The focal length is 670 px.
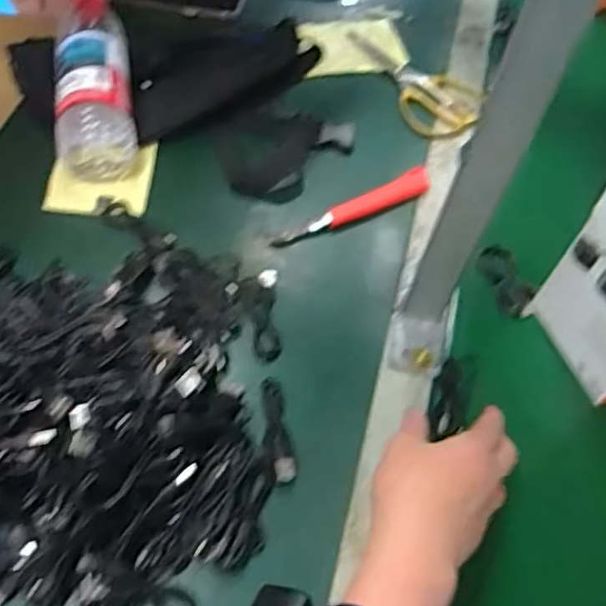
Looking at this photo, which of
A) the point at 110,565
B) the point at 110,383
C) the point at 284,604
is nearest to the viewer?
the point at 284,604

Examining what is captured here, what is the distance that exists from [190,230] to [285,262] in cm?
8.6

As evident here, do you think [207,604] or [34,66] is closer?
[207,604]

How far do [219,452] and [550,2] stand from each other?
1.034 ft

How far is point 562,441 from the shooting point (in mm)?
563

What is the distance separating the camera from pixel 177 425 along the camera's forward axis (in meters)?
0.42

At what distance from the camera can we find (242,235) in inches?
22.48

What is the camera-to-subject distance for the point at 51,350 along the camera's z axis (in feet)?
1.43

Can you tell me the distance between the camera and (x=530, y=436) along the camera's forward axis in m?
0.57

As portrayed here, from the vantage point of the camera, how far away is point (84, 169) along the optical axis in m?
0.58

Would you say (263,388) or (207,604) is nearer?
(207,604)

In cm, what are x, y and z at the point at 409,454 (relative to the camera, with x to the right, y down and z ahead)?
(5.9, 8.6, 38.2)

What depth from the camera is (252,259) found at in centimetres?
55.9

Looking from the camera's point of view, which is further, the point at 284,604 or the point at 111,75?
the point at 111,75

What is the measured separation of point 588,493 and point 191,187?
421 mm

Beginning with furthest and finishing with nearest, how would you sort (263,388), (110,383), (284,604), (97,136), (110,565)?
(97,136) > (263,388) > (110,383) > (110,565) > (284,604)

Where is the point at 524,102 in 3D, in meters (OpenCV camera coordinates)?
(0.113, -0.103, 0.354)

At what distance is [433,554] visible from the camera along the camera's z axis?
318mm

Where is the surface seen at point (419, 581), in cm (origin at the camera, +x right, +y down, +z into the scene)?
(5.2, 12.7, 30.6)

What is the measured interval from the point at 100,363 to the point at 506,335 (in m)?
0.33

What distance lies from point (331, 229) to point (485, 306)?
0.14m

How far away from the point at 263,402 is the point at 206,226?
0.17m

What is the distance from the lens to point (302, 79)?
27.47 inches
